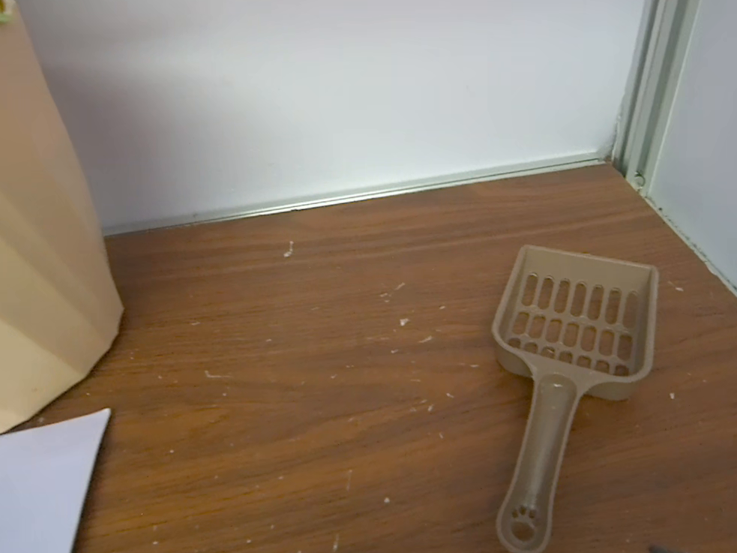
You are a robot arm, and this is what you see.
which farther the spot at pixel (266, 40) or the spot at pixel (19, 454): the spot at pixel (266, 40)
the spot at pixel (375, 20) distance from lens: 42.1cm
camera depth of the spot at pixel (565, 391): 27.8cm
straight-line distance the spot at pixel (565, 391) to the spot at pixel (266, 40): 33.7cm
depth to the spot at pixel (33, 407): 31.7cm
